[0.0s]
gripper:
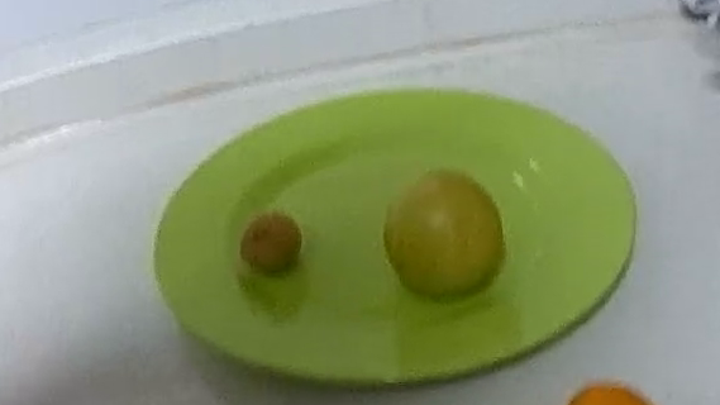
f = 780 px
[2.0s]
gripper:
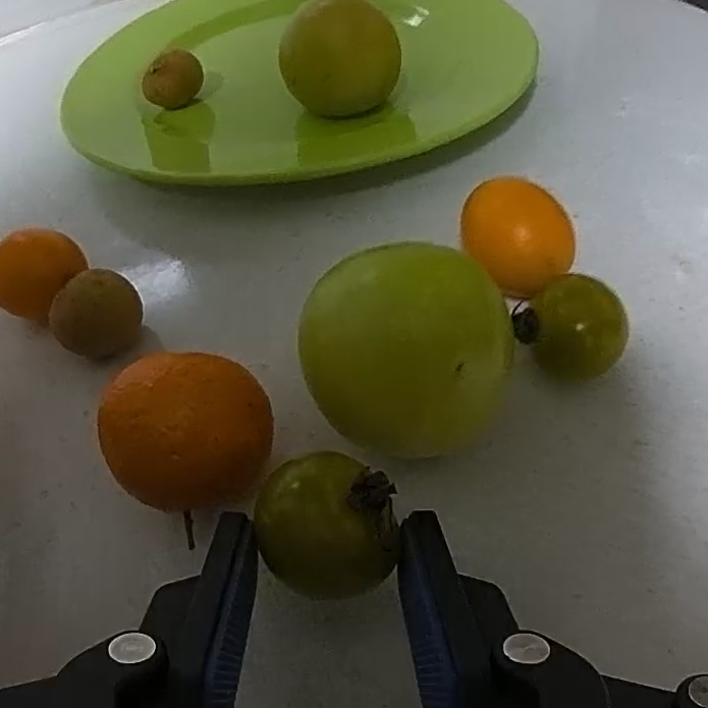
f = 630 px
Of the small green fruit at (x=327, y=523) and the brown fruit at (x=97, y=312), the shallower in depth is the small green fruit.
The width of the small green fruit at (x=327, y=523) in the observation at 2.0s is 2.7 cm.
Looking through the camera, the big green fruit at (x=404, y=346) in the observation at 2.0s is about 12.5 cm away.
